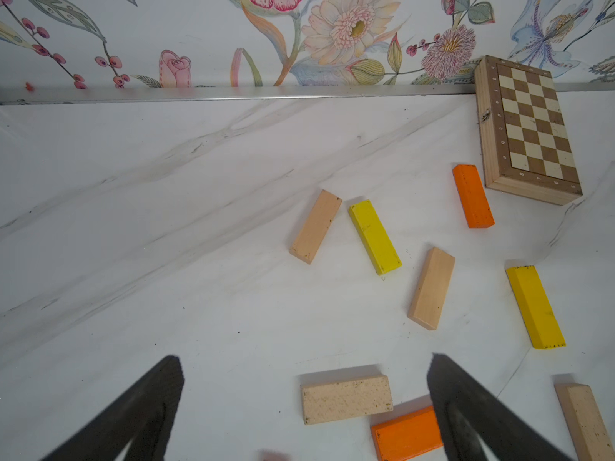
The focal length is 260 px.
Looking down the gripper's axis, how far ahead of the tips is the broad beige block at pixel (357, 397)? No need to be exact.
4 inches
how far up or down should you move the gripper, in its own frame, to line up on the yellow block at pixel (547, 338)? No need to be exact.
6 inches down
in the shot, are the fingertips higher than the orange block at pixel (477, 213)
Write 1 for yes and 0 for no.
0
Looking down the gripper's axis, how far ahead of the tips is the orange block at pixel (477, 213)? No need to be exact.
10 inches
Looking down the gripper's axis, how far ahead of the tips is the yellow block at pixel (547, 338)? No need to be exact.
6 inches
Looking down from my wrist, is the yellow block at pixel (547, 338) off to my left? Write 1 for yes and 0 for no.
0
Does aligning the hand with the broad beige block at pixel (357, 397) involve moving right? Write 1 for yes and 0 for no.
1
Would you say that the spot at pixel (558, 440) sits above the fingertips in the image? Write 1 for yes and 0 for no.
0
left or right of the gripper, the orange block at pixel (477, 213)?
right
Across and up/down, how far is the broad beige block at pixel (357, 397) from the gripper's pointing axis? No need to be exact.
2 inches right, 7 inches down
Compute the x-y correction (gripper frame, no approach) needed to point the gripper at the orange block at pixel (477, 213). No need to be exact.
9 inches right, 2 inches down
